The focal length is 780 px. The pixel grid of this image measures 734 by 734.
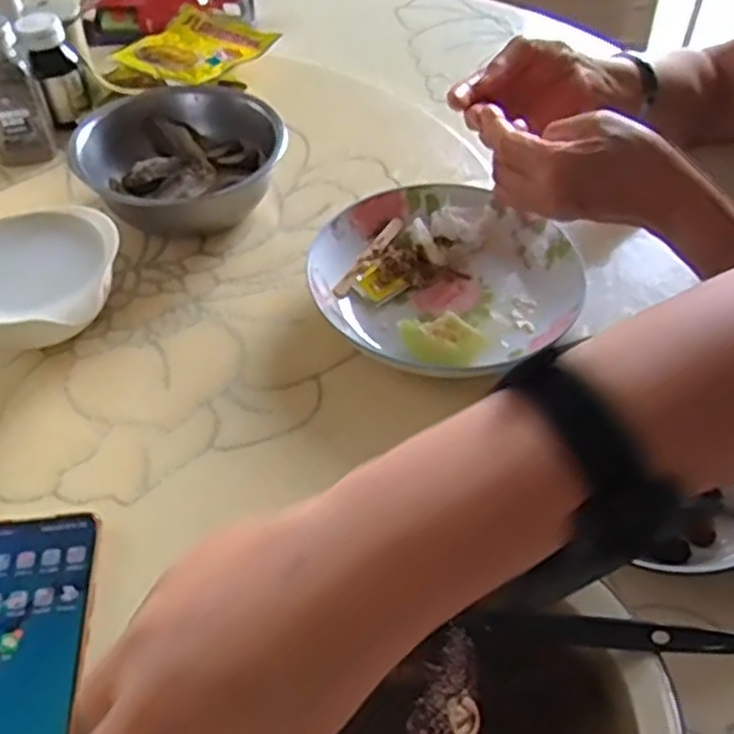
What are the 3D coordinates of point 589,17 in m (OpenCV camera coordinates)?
(0.391, -0.615, 1.340)

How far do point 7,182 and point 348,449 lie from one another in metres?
0.396

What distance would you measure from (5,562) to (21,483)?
57 mm

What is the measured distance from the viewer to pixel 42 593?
1.401 feet

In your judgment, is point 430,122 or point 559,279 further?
point 430,122

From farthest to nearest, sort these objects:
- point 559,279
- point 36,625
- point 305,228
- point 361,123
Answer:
point 361,123 → point 305,228 → point 559,279 → point 36,625

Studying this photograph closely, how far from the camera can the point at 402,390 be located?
50.6cm

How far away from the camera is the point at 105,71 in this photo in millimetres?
733

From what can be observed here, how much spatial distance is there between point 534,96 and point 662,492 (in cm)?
42.7

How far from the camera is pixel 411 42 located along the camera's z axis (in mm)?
853

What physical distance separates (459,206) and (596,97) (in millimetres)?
144

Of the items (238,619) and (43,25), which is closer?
(238,619)

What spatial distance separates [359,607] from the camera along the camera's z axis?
0.230 metres

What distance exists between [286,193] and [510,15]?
440 millimetres

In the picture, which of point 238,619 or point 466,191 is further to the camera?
point 466,191

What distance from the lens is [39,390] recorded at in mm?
527

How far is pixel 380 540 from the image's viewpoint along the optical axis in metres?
0.233

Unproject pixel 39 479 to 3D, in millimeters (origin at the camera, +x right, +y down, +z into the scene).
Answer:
(-198, 68, 483)

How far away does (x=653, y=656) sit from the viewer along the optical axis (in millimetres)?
368

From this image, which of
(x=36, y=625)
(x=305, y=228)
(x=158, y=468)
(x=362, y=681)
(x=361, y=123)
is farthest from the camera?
(x=361, y=123)

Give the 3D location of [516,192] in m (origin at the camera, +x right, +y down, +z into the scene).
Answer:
(0.098, -0.114, 0.502)

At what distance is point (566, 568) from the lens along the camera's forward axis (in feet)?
0.842

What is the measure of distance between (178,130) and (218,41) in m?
0.151
